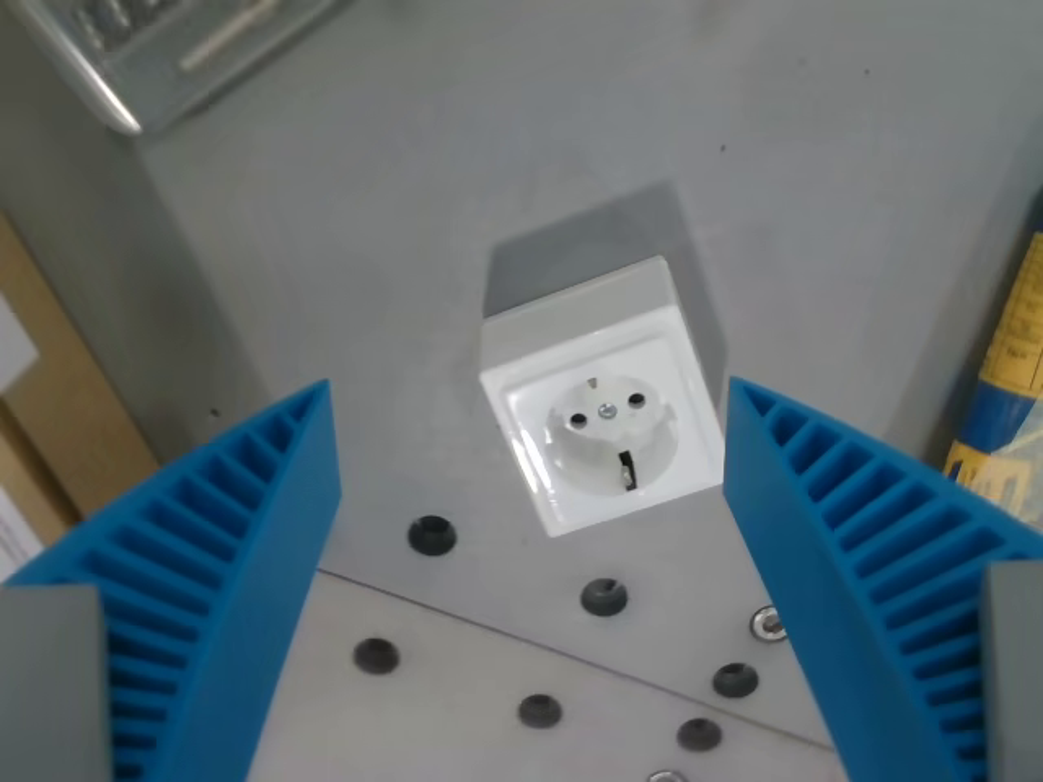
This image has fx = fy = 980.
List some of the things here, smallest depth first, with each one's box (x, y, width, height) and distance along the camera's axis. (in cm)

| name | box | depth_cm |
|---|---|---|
| cardboard box | [0, 409, 78, 171] | 29.2 |
| white power socket | [481, 257, 243, 279] | 29.3 |
| cardboard box | [0, 215, 158, 300] | 31.2 |
| yellow blue tube | [945, 230, 98, 298] | 31.3 |
| metal screw | [750, 606, 37, 38] | 38.2 |

